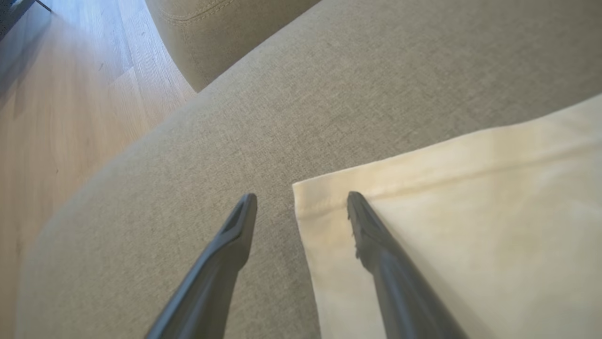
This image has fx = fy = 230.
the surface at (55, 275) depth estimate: 0.18 m
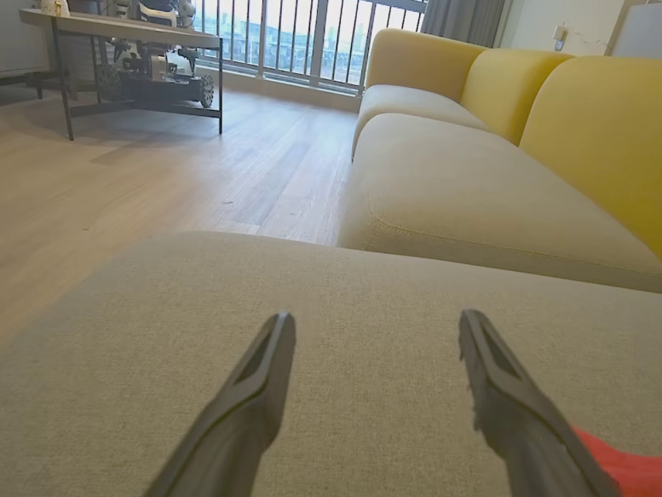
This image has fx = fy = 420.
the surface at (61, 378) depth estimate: 0.27 m
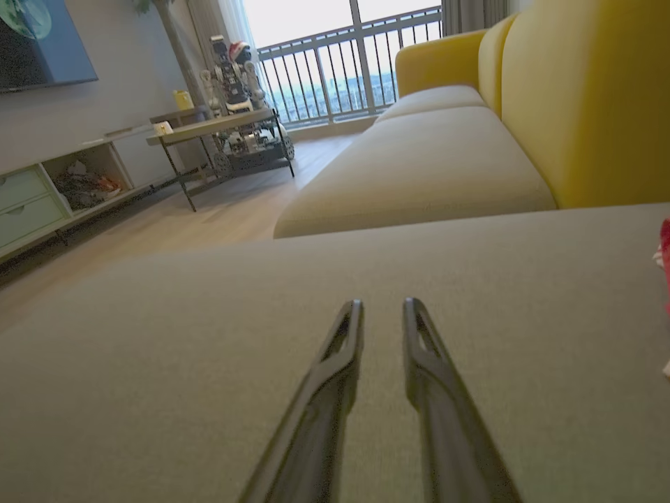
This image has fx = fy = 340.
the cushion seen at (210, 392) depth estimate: 0.26 m
